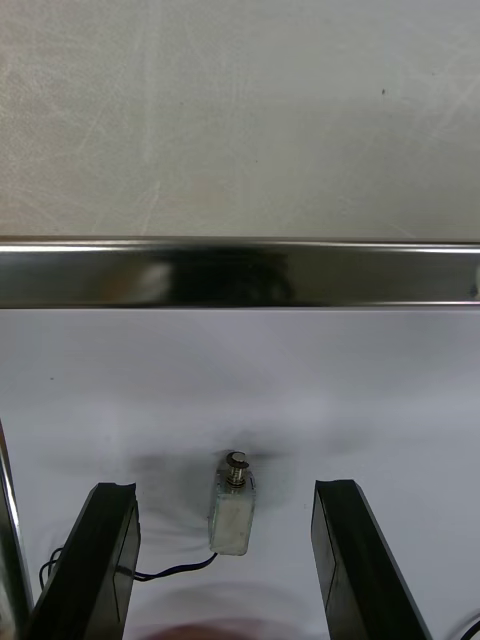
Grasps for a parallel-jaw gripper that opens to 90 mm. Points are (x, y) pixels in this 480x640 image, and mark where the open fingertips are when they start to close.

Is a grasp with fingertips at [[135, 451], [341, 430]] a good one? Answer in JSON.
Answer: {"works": false, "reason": "slips"}

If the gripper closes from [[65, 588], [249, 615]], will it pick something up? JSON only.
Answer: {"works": false, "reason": "misses"}

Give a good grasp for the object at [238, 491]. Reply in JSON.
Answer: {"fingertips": [[173, 494], [288, 499]]}

